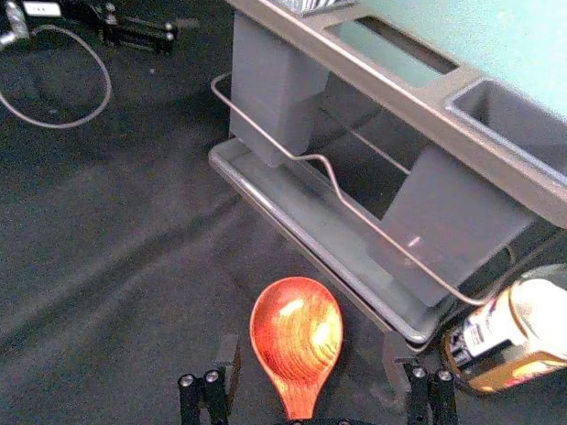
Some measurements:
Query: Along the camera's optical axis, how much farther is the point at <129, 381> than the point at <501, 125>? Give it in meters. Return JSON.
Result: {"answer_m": 0.037}
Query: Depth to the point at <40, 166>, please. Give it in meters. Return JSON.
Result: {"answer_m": 0.309}
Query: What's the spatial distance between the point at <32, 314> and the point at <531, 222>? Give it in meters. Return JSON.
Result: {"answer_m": 0.298}
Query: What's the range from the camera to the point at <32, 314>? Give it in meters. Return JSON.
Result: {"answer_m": 0.240}
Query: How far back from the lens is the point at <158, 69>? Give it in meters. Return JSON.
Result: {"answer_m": 0.417}
